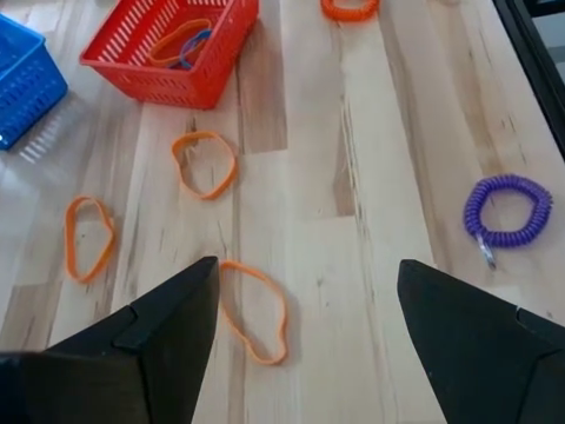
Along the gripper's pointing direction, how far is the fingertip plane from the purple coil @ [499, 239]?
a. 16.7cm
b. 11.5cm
b.
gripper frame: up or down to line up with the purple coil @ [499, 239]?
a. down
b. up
a.
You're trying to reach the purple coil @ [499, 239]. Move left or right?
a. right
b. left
a.
